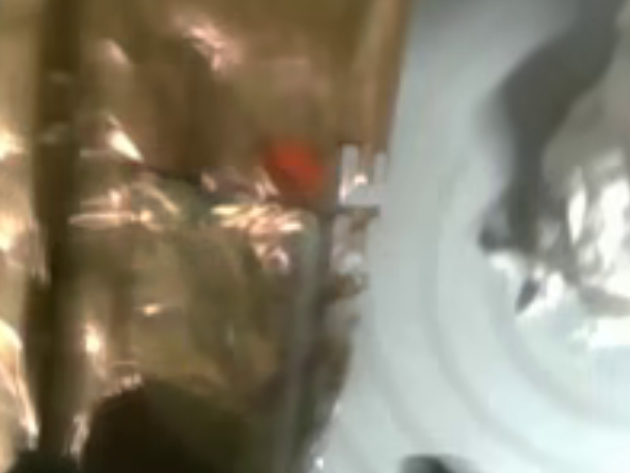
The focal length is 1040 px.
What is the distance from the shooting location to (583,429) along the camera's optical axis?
0.119 m

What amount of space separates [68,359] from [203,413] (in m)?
0.012

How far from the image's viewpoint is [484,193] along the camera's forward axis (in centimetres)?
11.3

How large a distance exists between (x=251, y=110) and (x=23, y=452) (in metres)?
0.036

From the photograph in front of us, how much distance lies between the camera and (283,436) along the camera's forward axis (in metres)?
0.091

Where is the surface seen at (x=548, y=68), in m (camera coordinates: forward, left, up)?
(0.110, -0.024, 0.018)

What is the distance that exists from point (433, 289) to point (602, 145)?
0.079ft

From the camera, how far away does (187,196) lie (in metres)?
0.083

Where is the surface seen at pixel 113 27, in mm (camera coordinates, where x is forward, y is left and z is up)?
(80, 16, 17)

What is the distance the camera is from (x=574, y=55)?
11.0cm

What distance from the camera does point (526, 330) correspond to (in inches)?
4.59

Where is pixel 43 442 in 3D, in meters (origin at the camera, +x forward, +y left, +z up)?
(0.089, 0.023, -0.018)

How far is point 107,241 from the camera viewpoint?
3.32 inches

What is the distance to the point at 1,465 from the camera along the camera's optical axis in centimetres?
9.3

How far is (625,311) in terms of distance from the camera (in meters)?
0.114
